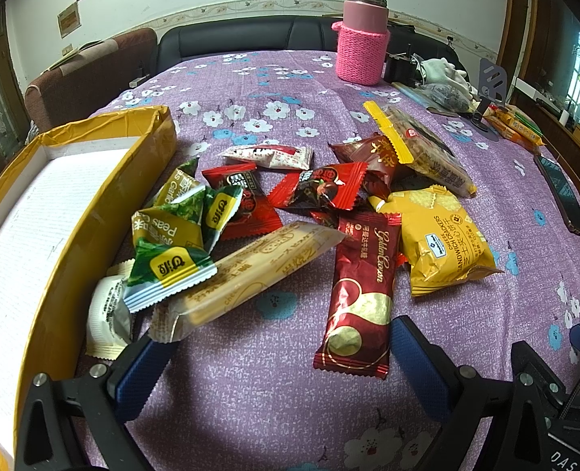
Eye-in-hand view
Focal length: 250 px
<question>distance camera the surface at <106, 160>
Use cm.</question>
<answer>18.9 cm</answer>
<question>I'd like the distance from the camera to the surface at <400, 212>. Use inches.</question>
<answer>5.1 in</answer>
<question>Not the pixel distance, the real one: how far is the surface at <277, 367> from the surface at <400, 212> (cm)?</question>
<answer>10.3 cm</answer>
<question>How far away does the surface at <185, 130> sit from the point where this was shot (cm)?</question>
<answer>21.5 cm</answer>
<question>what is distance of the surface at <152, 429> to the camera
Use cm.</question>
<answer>7.2 cm</answer>
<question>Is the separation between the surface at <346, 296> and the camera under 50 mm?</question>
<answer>no</answer>
